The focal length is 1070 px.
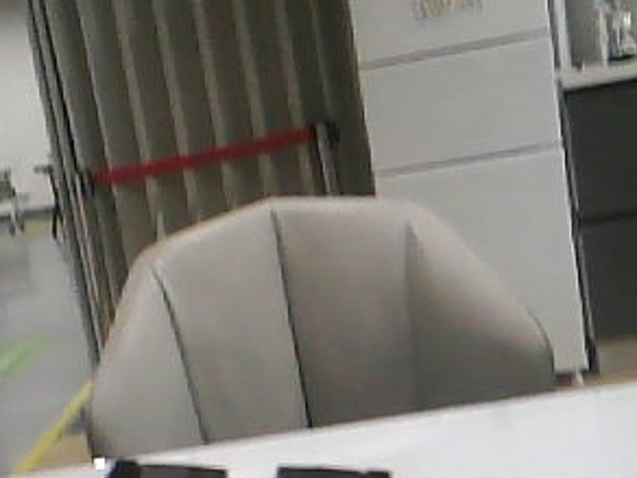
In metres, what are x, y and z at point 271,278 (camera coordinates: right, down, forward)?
(-0.054, 0.045, 1.216)

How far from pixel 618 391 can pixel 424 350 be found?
296 millimetres

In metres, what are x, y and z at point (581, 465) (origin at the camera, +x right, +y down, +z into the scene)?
(0.182, 0.158, 0.749)

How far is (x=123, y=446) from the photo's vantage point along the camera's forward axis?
105.3cm

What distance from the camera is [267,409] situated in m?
1.178

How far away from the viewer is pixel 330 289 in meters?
1.202

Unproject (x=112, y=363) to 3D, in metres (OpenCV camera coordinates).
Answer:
(-0.216, 0.130, 1.103)

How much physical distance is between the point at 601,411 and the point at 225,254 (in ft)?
1.624

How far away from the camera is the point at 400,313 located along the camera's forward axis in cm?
117.6

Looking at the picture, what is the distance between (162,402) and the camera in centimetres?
111.0

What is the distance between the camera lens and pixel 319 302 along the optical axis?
120.4 cm

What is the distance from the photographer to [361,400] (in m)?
1.181

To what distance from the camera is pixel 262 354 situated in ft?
3.907

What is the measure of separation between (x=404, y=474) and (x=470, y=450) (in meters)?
0.061

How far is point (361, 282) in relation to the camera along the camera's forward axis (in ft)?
3.912
